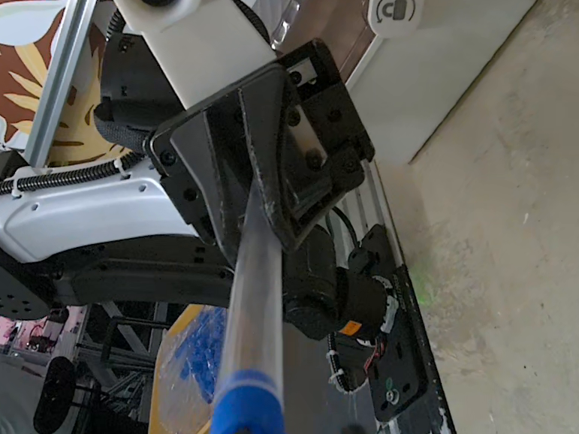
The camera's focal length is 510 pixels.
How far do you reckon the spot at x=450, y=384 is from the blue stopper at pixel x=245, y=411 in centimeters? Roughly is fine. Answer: approximately 40 cm
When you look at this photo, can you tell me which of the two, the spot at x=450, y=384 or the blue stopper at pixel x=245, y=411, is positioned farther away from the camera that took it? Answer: the spot at x=450, y=384
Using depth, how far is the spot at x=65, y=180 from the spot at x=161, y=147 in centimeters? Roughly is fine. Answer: approximately 18 cm
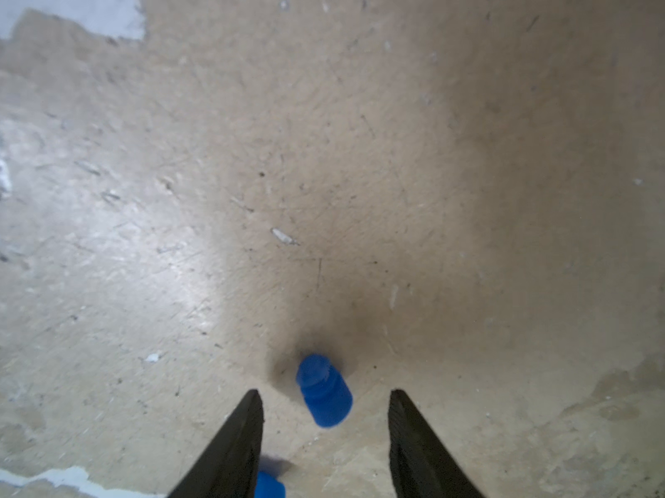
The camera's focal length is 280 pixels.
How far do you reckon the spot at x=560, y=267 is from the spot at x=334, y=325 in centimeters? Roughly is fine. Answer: approximately 9 cm
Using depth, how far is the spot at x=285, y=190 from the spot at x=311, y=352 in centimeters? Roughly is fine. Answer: approximately 6 cm
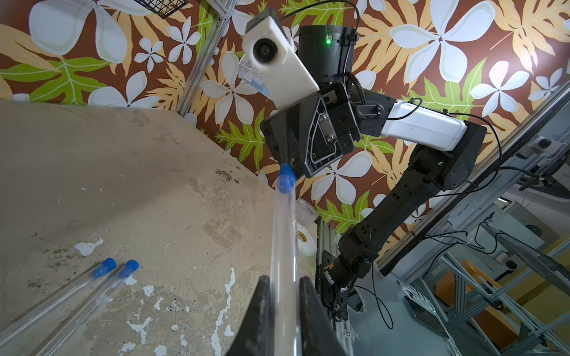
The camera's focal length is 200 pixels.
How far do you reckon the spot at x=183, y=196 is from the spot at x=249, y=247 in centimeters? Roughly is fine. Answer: approximately 19 cm
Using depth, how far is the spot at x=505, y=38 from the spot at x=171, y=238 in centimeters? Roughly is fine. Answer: approximately 100 cm
